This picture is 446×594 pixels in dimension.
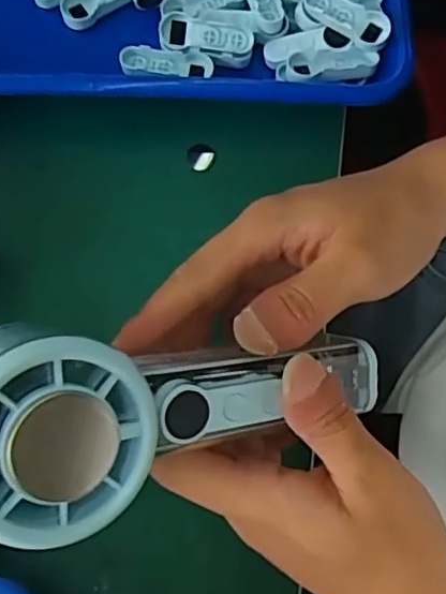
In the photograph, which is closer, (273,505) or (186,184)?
(273,505)

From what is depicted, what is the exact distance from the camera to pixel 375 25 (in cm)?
33.9

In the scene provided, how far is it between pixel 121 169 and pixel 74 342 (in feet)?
0.619

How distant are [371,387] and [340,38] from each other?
0.198 metres

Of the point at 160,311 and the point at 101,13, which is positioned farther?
the point at 101,13

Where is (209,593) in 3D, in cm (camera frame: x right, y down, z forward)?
(-0.6, 13.4, 29.8)

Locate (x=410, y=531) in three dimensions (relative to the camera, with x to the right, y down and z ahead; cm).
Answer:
(6.4, 8.0, 22.0)

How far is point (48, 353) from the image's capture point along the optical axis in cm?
17.7

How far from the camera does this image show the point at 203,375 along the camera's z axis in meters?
0.218

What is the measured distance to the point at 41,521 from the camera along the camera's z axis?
18.0 cm

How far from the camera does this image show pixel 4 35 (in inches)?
13.83

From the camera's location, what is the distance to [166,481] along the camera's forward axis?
232 mm

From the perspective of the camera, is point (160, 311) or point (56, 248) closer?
point (160, 311)

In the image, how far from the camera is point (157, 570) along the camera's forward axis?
298 millimetres

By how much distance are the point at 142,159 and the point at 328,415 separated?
194 millimetres

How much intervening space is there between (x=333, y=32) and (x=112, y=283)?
7.15 inches

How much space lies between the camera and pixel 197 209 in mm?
355

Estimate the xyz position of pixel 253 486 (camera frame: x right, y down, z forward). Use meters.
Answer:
(0.011, 0.065, 0.224)

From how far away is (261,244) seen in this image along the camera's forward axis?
235mm

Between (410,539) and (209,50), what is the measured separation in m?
0.262
